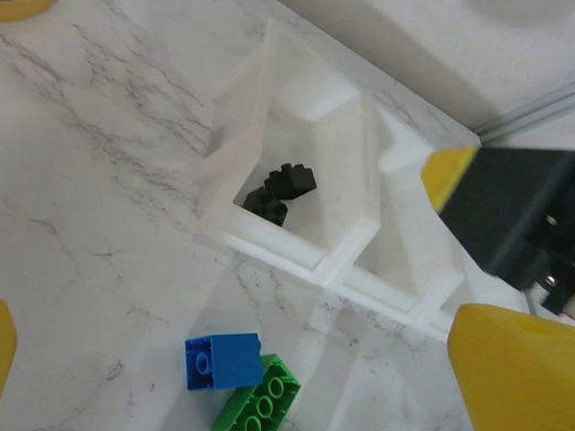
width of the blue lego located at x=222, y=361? Approx. 1.2 in.
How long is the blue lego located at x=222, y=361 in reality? Approx. 1.9 in.
